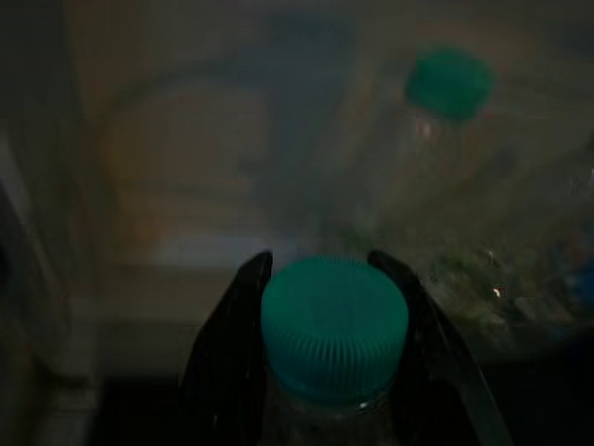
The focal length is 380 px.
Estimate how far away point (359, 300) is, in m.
0.073
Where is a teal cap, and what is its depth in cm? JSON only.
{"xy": [335, 315], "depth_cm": 6.9}
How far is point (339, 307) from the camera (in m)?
0.071
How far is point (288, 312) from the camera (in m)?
0.070
